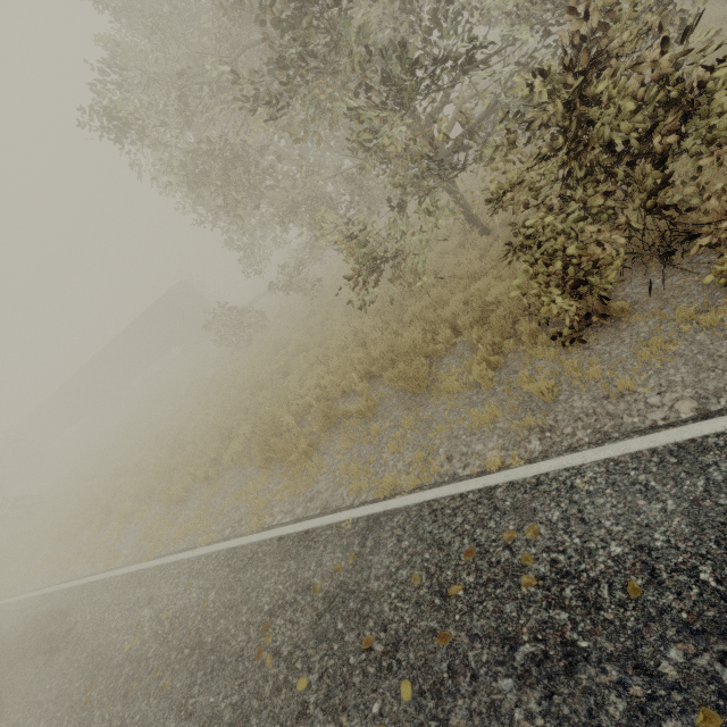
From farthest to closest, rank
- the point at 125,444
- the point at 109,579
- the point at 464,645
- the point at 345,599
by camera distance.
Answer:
the point at 125,444, the point at 109,579, the point at 345,599, the point at 464,645

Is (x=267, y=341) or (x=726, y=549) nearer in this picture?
(x=726, y=549)

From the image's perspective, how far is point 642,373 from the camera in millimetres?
4332

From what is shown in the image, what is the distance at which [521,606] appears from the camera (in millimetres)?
3129

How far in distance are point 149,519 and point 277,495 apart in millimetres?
5980

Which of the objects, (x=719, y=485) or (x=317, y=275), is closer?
(x=719, y=485)

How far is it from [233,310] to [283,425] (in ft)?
37.7

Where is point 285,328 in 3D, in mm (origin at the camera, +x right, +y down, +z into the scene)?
(-3649, -1625, 17047)

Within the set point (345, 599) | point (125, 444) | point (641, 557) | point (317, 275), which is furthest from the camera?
point (317, 275)

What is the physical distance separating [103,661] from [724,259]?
433 inches

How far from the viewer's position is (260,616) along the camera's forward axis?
4867 millimetres

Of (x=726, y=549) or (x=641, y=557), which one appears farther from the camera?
(x=641, y=557)

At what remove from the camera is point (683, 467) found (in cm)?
320

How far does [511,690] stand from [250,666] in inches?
125

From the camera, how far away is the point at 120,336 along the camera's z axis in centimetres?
3231

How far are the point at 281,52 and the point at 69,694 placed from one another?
11017mm

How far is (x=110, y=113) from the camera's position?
6875mm

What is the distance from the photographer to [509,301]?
21.1ft

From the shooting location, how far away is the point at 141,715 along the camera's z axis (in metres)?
4.82

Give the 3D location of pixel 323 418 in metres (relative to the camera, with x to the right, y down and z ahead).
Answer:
(-0.89, 1.22, 8.02)

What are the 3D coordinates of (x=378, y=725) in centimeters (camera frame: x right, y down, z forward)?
(13, 308, 310)

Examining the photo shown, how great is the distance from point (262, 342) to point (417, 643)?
14741 mm
